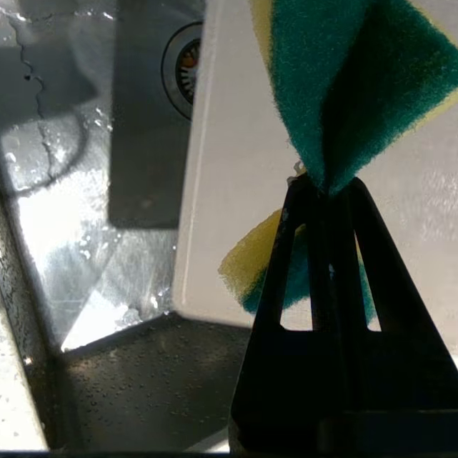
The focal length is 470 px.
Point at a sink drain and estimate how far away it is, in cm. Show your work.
Location: (181, 53)
Edges: (175, 107), (184, 27)
Size in the image = sqrt((184 - 175)**2 + (107 - 27)**2) = 81 px
Real size ~ 8.6 cm
Distance from the camera = focal length * real size / size in the image = 470 * 8.6 / 81 = 49.9 cm
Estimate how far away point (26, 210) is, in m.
0.43
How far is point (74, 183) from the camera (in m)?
0.45
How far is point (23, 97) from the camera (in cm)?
42.1
